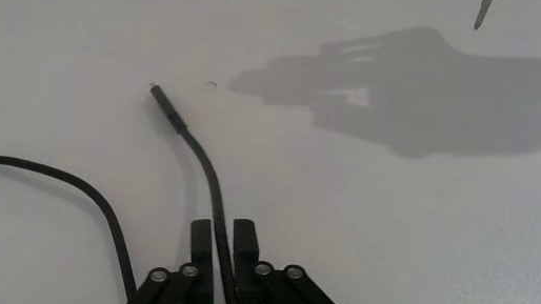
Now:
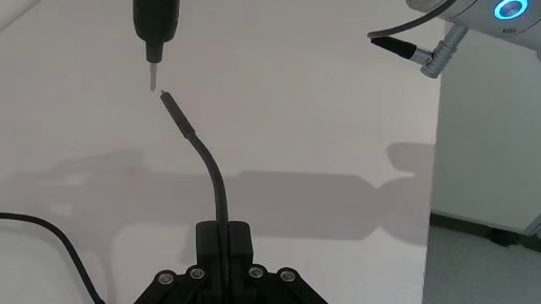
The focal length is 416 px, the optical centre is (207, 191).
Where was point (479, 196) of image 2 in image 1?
out of view
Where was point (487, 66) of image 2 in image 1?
out of view
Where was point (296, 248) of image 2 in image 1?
[468, 195]
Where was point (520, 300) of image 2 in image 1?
out of view
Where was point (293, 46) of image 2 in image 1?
out of view
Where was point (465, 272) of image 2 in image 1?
out of view
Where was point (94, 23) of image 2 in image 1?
out of view
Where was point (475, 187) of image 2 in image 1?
out of view
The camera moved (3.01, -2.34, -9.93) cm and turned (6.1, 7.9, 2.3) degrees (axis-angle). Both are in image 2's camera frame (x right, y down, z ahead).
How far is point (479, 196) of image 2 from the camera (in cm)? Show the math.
In image 1: out of view, so can't triangulate
Depth by eye ≈ 106.2 cm
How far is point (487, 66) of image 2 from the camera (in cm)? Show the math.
In image 1: out of view, so can't triangulate
Depth by eye ≈ 86.2 cm
